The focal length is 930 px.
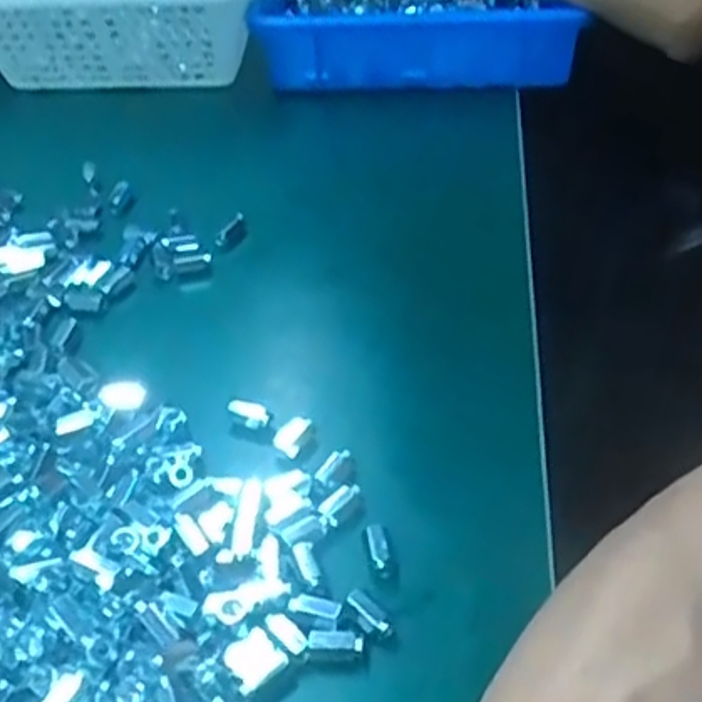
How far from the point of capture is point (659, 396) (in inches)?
42.56

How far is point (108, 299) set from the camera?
0.521 m

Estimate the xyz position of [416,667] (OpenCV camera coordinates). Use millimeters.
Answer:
(26, 125, 376)

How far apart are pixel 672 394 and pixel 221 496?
784 mm

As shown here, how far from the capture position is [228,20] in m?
0.655

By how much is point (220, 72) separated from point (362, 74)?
107mm

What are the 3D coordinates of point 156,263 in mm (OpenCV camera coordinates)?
(-112, -51, 542)

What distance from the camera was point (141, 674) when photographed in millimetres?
352

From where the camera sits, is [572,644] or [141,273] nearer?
[572,644]

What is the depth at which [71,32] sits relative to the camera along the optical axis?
26.22 inches

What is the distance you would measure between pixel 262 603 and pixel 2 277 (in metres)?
0.270

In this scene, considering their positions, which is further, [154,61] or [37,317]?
[154,61]

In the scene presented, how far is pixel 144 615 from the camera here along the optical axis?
368mm

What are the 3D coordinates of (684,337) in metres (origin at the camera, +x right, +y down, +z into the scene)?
(0.350, -0.014, 0.970)

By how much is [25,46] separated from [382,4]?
0.882 feet

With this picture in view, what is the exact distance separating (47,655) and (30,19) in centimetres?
48.0

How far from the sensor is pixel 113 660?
35.3cm

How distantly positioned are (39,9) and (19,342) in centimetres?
28.9

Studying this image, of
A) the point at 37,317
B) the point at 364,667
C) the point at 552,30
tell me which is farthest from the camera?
the point at 552,30

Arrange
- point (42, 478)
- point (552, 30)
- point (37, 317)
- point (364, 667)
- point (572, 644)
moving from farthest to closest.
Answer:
point (552, 30), point (37, 317), point (42, 478), point (364, 667), point (572, 644)

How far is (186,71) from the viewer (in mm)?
688

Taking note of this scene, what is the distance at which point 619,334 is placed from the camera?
973 mm

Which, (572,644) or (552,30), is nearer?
(572,644)
